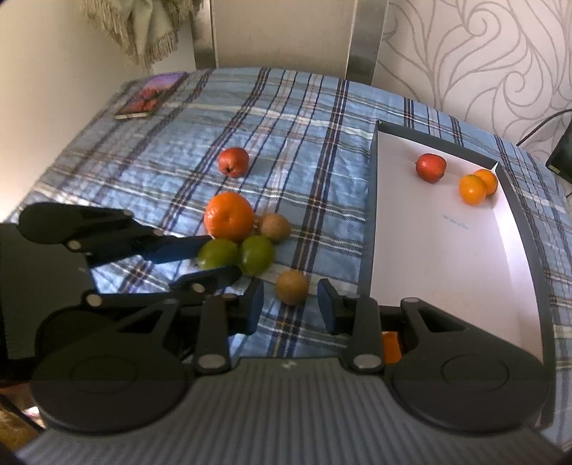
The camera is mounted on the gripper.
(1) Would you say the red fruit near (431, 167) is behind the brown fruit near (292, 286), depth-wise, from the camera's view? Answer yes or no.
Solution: Yes
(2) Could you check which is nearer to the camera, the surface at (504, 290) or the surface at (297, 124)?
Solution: The surface at (504, 290)
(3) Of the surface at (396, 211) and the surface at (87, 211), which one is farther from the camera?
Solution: The surface at (396, 211)
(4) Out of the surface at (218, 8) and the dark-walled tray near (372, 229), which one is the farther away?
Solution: The surface at (218, 8)
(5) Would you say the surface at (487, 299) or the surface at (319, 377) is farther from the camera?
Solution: The surface at (487, 299)
